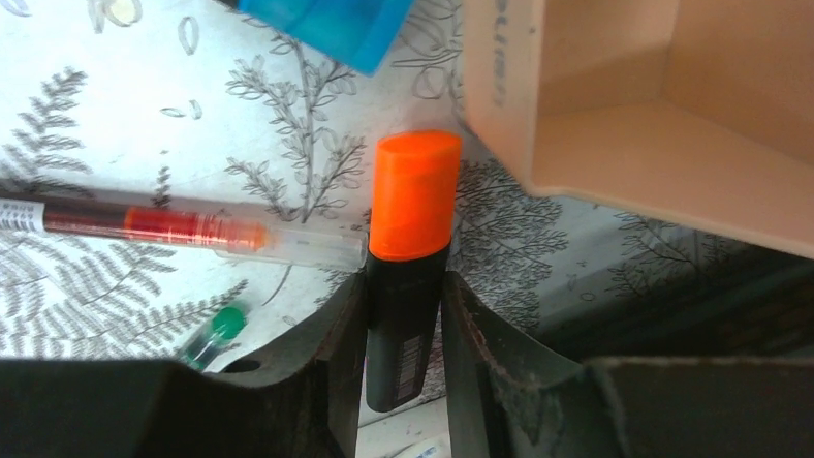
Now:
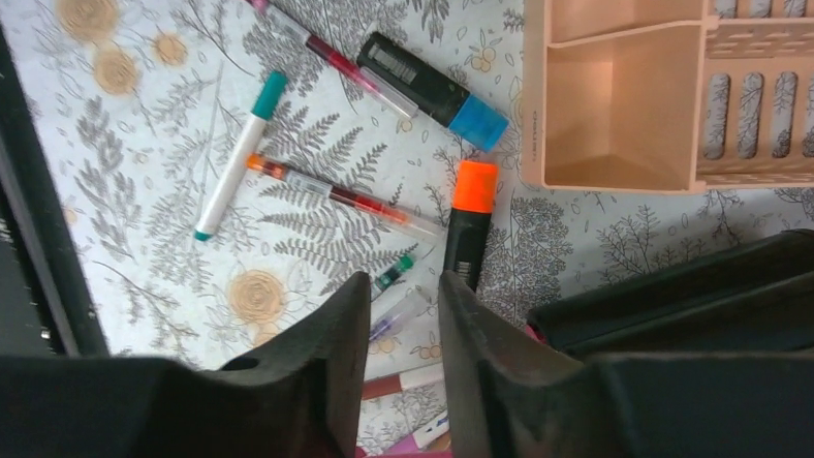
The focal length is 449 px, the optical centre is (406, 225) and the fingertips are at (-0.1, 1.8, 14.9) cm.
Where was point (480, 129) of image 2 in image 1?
[341, 7]
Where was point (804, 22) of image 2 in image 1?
out of view
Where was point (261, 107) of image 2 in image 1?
out of view
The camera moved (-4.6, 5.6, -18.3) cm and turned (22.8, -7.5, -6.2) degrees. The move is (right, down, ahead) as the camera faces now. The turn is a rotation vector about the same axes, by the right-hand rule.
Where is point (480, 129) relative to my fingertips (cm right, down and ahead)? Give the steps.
Match in image 1: (341, 7)
Lens distortion: small
Corrected for the turn = (341, 7) rotated by (-22.8, 7.5, 6.2) degrees = (417, 199)
Parallax in y = 199 − 129 = 70 px
Pixels from centre = 199 − 225 = -26 px
Depth = (focal length × move down − pixels from centre × move ahead) ÷ parallax = (449 × 5.6 − (-26) × (-18.3)) ÷ 70 = (2514.4 − 475.8) ÷ 70 = 2038.6 ÷ 70 = 29.1 cm
Right of the camera = (x − centre x) × depth ÷ focal length = (480 − 406) × 29.1 ÷ 449 = 4.8 cm
Down from the camera = (y − centre y) × depth ÷ focal length = (129 − 225) × 29.1 ÷ 449 = -6.2 cm
Offset = (right, down, depth) − fingertips = (4.8, -6.2, 29.1) − (-0.1, 1.8, 14.9) = (4.9, -8.0, 14.2) cm
Would closing now pinch that exact spot? no
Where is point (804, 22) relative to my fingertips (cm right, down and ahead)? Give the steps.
Match in image 1: out of view, so can't triangulate
Depth ≈ 21.4 cm
Right of the camera ≈ 19.2 cm
Down from the camera ≈ -9.8 cm
Offset = (right, down, depth) − fingertips = (19.2, -9.8, 21.4) − (-0.1, 1.8, 14.9) = (19.3, -11.6, 6.5) cm
Would closing now pinch that exact spot? no
